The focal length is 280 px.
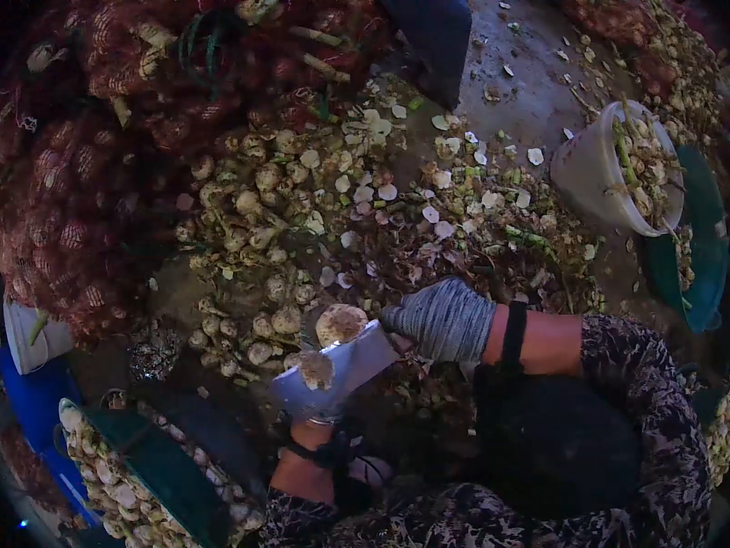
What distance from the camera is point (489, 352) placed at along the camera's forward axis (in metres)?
0.280

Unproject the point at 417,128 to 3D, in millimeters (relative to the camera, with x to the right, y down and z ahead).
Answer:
(112, -317, 546)

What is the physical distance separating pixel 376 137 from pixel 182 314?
658 mm

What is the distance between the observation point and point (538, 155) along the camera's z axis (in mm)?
522

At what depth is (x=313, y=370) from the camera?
25.5 cm

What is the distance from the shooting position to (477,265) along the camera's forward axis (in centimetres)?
51.1

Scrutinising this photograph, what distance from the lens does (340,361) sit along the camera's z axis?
27.6 cm

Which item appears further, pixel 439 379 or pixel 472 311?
pixel 439 379

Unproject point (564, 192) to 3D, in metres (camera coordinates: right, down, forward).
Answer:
(0.422, -0.176, 0.468)

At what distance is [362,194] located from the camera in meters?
0.562

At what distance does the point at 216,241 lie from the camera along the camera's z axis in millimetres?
517

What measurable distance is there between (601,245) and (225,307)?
94.8cm

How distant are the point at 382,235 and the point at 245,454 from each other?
0.764 meters

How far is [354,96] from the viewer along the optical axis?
0.526 metres

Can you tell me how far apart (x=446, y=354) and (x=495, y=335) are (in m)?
0.058

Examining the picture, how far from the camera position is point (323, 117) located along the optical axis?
1.531ft

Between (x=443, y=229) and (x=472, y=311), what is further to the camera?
(x=443, y=229)

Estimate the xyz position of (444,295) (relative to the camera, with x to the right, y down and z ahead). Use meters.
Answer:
(0.085, 0.023, 0.292)

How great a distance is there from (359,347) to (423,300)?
83 millimetres

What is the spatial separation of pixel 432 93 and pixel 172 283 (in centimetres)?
80.5
